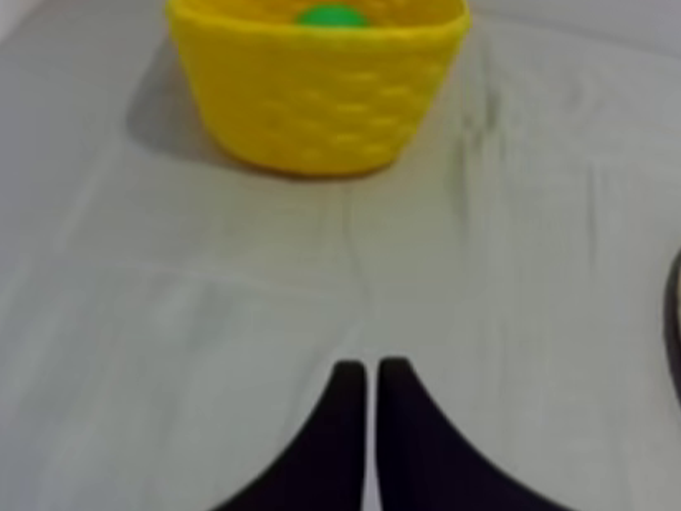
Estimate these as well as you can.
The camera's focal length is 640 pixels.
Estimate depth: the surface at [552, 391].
It's 32.8 cm away.
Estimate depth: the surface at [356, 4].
It's 54.3 cm away.
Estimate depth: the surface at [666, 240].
It's 42.2 cm away.
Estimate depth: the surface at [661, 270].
It's 39.9 cm away.
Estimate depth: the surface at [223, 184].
It's 43.4 cm away.
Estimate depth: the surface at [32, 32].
It's 58.6 cm away.
